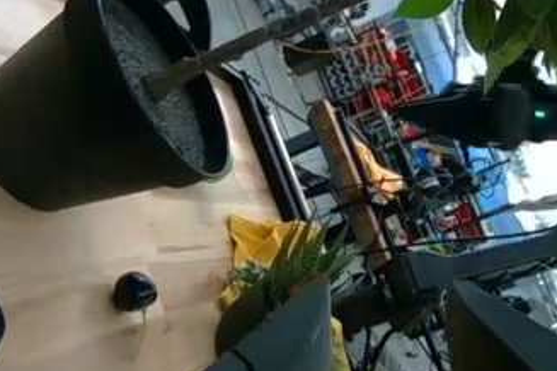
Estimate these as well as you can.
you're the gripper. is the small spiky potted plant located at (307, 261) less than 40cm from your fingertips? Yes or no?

yes

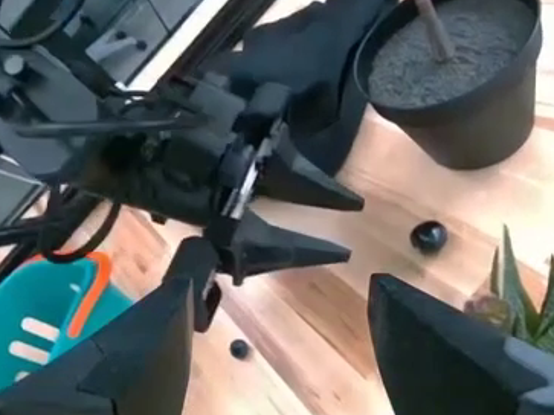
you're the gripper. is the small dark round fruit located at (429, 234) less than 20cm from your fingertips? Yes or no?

no

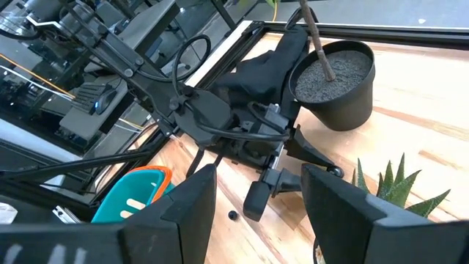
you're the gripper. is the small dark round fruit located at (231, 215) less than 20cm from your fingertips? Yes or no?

no

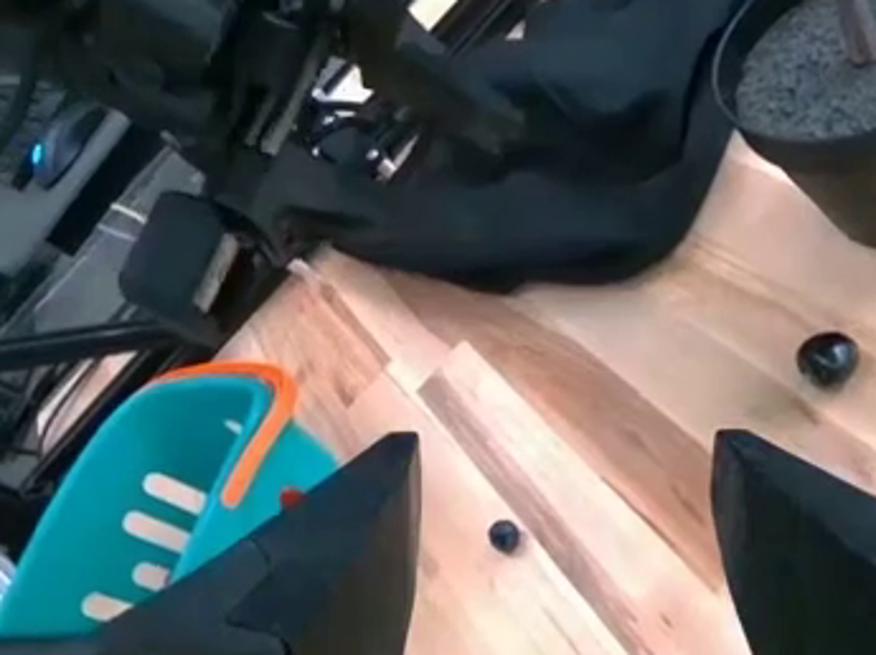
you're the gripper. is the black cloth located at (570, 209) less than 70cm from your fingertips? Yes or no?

yes

